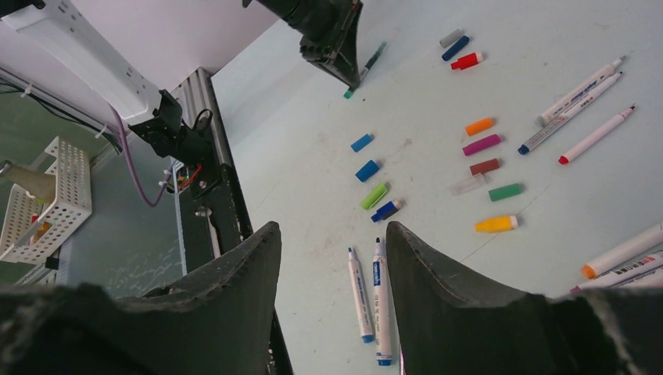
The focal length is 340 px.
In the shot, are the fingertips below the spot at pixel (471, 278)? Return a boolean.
false

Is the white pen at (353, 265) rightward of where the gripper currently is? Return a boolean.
true

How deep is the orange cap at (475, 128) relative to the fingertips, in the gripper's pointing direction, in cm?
23.3cm

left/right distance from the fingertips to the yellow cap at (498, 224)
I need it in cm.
right by 17.0cm

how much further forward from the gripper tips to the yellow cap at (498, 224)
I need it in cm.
10.9cm

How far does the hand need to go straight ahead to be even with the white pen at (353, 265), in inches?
4.1in

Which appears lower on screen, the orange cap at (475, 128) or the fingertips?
the fingertips

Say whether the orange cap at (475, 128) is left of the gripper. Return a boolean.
false

